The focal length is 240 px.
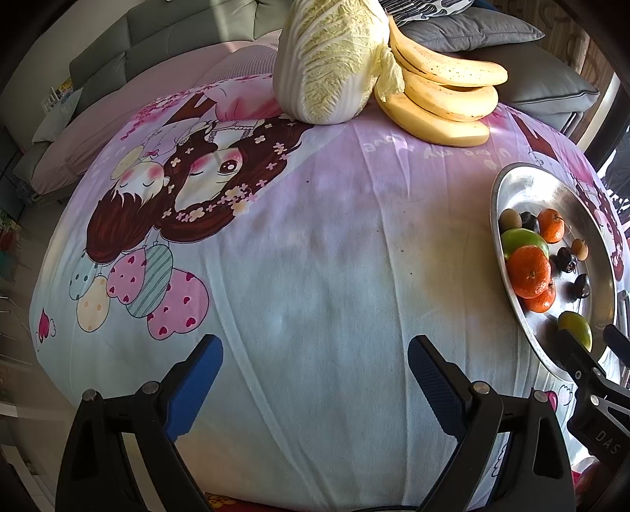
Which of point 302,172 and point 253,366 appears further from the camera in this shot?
point 302,172

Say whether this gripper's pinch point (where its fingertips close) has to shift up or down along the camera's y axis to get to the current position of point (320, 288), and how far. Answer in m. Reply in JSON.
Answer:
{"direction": "up", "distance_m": 0.022}

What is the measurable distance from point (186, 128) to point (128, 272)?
0.705 feet

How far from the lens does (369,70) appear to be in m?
0.163

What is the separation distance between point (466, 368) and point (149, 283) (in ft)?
0.900

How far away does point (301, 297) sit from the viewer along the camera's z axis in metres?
0.173

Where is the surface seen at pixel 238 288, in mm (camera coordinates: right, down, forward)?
(-58, 13, 179)

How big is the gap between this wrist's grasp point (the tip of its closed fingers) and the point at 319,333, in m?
0.033

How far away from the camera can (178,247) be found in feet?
0.654

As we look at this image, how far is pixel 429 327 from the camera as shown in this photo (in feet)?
0.512

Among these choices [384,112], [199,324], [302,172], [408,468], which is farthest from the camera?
[384,112]

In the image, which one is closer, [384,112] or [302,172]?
[302,172]

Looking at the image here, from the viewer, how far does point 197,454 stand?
12.9cm

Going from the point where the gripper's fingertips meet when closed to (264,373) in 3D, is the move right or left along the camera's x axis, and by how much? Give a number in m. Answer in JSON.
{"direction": "left", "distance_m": 0.034}

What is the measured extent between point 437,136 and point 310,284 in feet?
0.720

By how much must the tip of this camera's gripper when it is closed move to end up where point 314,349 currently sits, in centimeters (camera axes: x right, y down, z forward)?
(0.1, 1.9, 2.8)

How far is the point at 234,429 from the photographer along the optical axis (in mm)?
138

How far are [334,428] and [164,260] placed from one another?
0.201m

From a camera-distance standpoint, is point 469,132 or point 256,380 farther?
point 469,132

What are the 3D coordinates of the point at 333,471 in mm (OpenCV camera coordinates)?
(13, 136, 122)

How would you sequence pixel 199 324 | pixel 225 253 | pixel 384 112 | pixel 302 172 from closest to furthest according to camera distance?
pixel 199 324 < pixel 225 253 < pixel 302 172 < pixel 384 112

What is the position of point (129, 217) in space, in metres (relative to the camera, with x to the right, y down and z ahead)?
(-0.220, -0.064, 0.221)

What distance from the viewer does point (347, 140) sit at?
0.753 ft

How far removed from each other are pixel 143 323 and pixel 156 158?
215 millimetres

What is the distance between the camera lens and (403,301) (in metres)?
0.166

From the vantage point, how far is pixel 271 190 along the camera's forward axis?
8.36 inches

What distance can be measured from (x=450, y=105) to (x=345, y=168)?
0.481 feet
